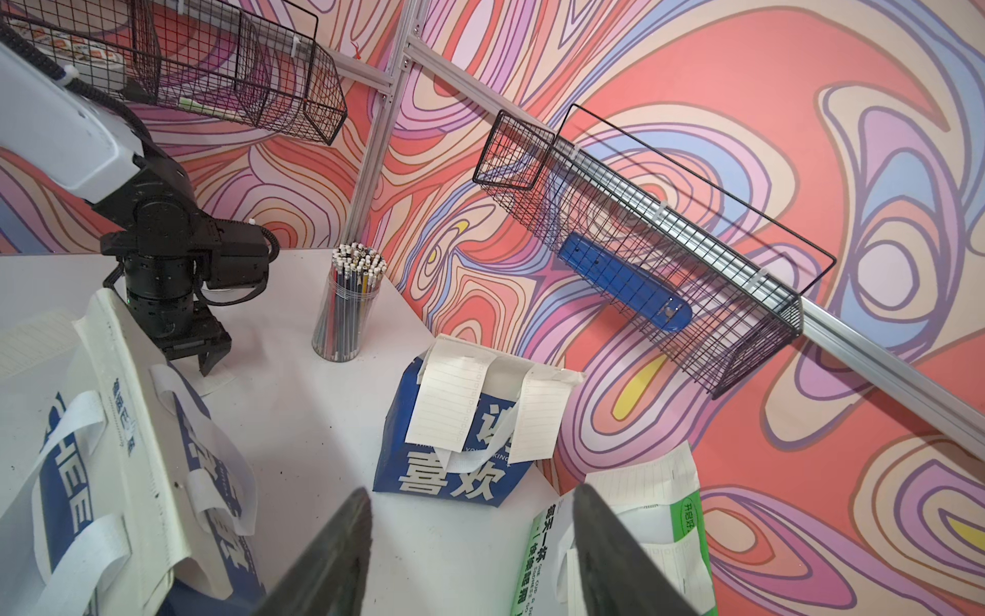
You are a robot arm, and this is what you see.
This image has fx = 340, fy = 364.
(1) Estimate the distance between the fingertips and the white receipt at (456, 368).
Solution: 29.4 centimeters
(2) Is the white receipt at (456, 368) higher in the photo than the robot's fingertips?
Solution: yes
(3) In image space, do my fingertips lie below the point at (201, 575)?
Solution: no
